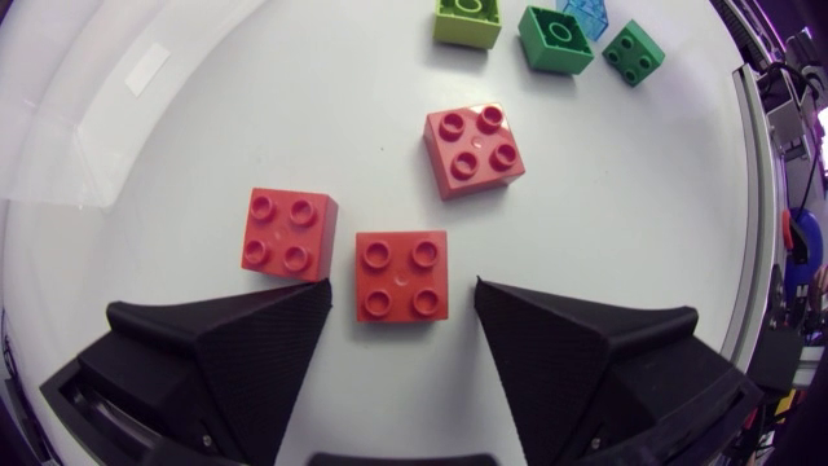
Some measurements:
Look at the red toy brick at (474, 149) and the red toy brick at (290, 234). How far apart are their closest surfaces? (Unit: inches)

1.5 inches

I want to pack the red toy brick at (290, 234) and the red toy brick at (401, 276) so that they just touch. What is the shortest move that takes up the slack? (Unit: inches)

0.4 inches

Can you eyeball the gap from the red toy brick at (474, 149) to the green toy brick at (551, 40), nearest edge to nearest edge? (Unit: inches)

1.7 inches

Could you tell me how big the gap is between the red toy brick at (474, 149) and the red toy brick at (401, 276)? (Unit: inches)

0.5 inches

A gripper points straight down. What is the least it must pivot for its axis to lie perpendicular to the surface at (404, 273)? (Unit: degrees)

3°

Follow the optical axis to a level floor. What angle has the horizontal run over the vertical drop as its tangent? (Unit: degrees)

6°

